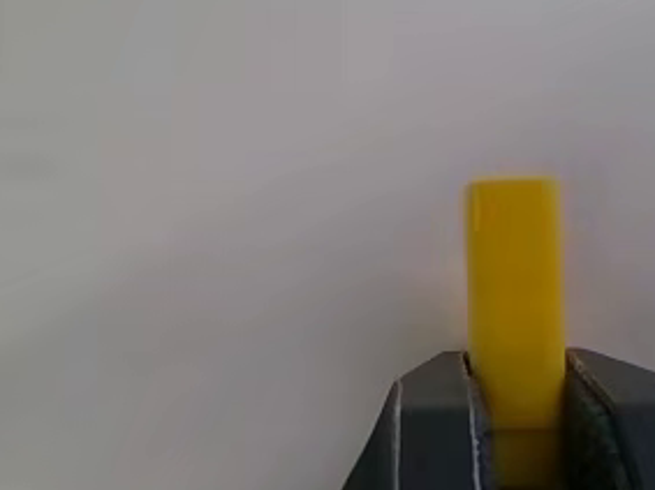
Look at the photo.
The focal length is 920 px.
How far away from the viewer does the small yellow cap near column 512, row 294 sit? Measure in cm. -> 9.1 cm
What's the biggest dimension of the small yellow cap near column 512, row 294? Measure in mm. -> 30 mm
